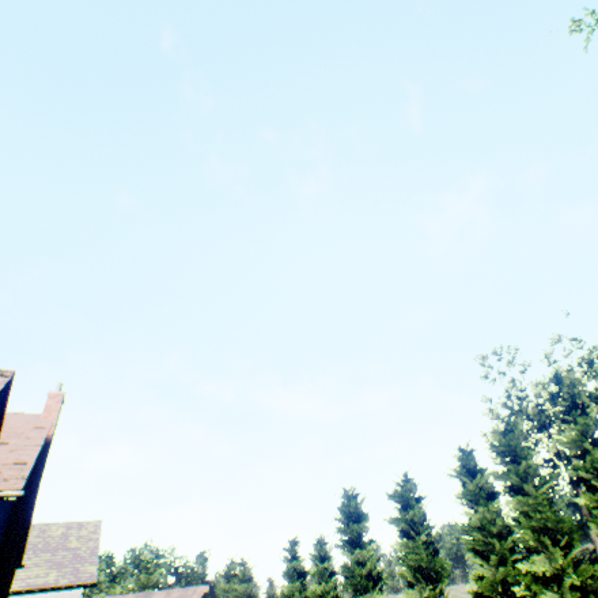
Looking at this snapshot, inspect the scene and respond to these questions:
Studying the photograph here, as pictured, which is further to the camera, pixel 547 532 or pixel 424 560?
pixel 424 560

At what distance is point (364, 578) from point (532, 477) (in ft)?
69.5

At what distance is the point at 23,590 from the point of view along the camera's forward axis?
27.7 m

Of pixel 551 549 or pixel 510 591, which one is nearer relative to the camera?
pixel 551 549

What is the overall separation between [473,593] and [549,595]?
306 inches

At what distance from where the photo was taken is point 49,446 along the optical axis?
1936 cm

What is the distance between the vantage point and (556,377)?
120 feet

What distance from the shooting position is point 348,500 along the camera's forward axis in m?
45.4

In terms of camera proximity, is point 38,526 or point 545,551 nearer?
point 545,551

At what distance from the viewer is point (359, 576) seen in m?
40.7

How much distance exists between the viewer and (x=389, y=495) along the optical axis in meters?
37.2

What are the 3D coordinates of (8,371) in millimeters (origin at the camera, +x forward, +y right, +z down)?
(8767, -5179, 1232)

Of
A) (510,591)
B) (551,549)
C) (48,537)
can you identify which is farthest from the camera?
(48,537)

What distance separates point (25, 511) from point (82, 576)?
47.1 feet

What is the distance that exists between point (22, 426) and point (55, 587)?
48.6 ft

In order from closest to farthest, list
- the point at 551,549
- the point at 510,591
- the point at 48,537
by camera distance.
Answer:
the point at 551,549 < the point at 510,591 < the point at 48,537

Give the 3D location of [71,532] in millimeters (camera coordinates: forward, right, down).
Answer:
(33465, -15082, 15580)

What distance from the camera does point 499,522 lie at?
29657mm

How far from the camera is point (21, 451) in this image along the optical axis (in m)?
16.5

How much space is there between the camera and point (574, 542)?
1004 inches

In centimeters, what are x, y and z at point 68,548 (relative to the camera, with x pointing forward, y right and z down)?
(3166, -1438, 1573)

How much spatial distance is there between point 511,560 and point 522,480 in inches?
243

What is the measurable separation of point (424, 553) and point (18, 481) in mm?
29834
